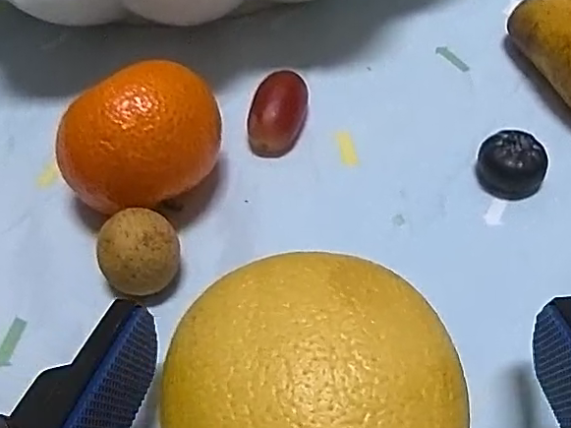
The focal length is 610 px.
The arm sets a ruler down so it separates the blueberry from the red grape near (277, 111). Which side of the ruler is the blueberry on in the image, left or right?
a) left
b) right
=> b
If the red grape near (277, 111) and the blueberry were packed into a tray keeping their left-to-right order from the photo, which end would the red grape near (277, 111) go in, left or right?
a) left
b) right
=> a
